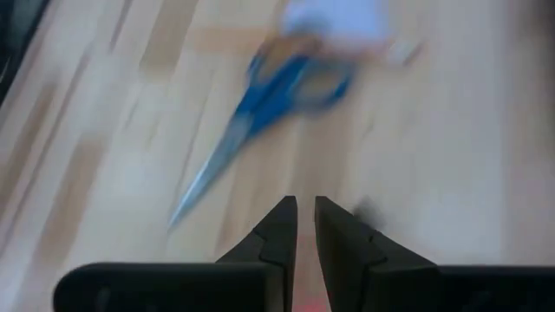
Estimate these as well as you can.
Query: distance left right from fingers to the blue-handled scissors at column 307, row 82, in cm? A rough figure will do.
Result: 1 centimeter right
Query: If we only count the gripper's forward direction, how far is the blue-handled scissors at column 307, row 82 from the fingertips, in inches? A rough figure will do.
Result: 5 inches
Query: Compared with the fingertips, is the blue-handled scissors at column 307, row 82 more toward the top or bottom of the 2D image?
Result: top
